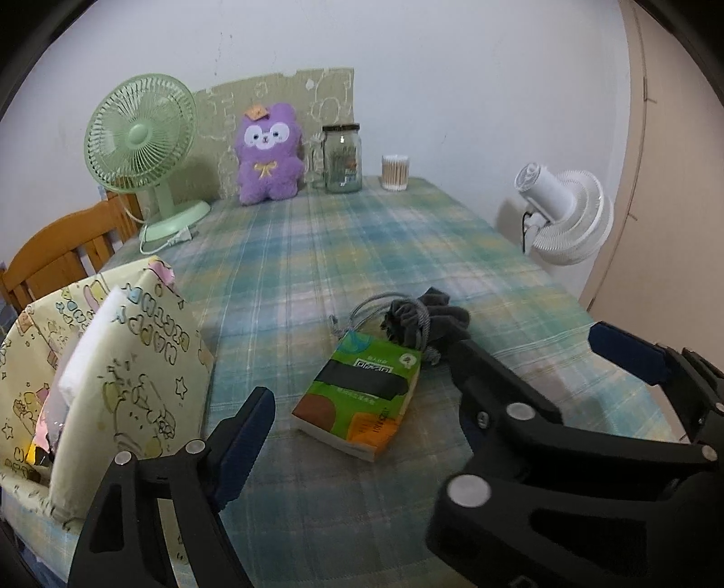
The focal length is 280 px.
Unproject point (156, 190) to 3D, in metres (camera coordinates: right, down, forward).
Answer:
(-0.419, -0.254, 0.401)

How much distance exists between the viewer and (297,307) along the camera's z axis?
0.809 feet

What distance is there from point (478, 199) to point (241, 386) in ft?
2.499

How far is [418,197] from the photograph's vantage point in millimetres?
491

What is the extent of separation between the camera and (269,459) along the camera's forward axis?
14.2cm

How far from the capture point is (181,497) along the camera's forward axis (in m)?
0.047

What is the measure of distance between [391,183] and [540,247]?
0.426 metres

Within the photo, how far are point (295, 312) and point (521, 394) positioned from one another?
0.678 ft

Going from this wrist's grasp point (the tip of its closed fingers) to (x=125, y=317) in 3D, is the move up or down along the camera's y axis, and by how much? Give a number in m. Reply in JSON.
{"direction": "up", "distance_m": 0.034}

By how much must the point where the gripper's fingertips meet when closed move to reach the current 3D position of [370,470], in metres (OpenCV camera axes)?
(0.004, 0.051, 0.008)

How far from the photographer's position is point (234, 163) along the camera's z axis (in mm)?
514

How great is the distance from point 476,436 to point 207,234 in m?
0.468

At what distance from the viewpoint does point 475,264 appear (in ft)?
0.985

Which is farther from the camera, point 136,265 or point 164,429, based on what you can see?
point 136,265

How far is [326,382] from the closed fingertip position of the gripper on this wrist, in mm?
35

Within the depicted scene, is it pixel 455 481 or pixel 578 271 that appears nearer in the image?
pixel 455 481

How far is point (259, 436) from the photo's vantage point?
8.9 cm

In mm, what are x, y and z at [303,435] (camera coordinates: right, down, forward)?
(-37, 73, 155)

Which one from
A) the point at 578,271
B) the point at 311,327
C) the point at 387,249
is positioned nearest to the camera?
the point at 311,327

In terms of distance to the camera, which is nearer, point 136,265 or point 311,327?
point 136,265

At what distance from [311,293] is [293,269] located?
0.173ft

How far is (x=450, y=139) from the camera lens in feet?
1.881

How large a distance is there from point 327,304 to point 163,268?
0.479ft

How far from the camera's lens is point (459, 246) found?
1.095ft

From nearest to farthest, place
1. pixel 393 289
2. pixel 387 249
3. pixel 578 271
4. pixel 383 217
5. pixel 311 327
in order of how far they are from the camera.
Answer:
pixel 311 327 → pixel 393 289 → pixel 387 249 → pixel 383 217 → pixel 578 271

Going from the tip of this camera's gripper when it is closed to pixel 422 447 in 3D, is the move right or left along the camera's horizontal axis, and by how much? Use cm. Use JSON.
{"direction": "right", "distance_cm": 3.4}

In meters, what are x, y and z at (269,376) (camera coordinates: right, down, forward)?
(-0.069, 0.043, 0.189)
